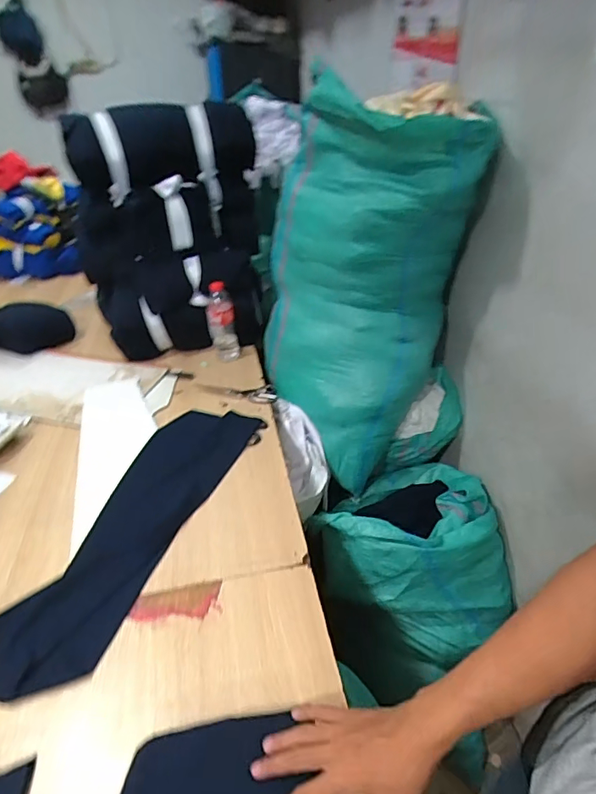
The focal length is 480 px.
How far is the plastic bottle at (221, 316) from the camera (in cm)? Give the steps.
Opposite edges: (215, 281), (228, 360)
Real span ≈ 22.6 cm
Apparent span = √((228 − 215)² + (360 − 281)²) = 80 px
Distance = focal length × real span / apparent span = 480 × 22.6 / 80 = 135.6 cm
